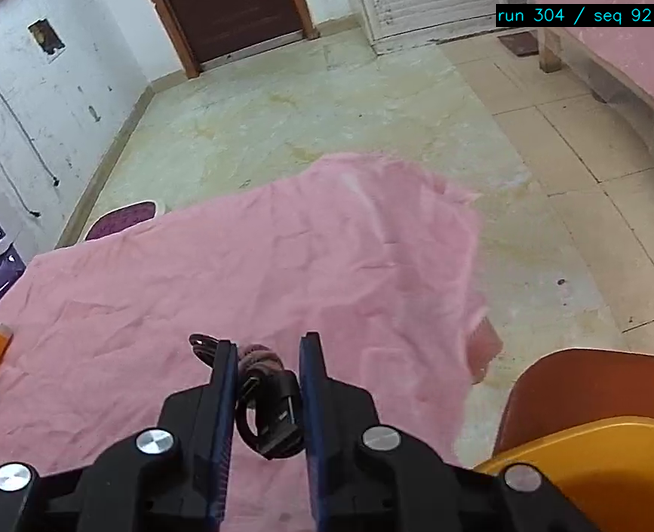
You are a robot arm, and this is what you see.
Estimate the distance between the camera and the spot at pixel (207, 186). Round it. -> 180 centimetres
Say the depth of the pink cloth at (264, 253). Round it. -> 25 centimetres
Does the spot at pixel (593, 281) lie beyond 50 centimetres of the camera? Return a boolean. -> True
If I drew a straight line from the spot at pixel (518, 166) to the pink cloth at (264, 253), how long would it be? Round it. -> 135 centimetres
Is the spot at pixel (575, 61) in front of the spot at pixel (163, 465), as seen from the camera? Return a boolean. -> False
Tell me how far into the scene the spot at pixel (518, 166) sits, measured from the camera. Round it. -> 139 centimetres
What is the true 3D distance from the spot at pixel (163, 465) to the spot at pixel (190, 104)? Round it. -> 268 centimetres
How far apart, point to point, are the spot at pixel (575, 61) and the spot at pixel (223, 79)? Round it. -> 198 centimetres
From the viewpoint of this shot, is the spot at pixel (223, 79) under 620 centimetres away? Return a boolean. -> True
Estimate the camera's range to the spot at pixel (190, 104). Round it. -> 246 centimetres
